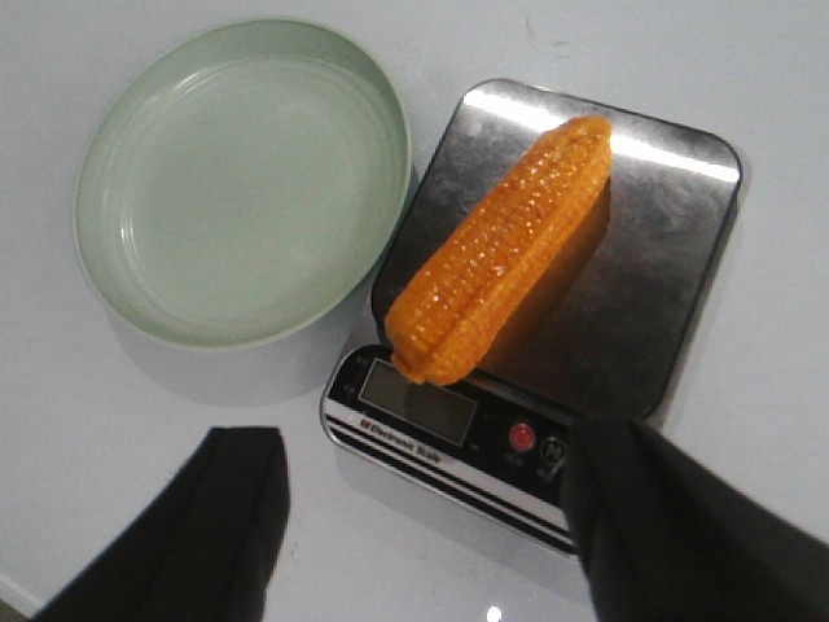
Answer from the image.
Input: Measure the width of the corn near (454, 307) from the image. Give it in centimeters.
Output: Roughly 4 cm.
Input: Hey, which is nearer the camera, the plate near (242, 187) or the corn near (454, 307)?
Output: The corn sits closer.
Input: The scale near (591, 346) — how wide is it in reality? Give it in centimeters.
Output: About 14 cm.
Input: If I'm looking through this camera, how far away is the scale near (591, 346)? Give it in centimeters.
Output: 28 cm.
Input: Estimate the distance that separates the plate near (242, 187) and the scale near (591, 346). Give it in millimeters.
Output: Straight line: 216 mm.
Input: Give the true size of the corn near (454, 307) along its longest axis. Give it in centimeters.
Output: I make the corn near (454, 307) about 14 cm.
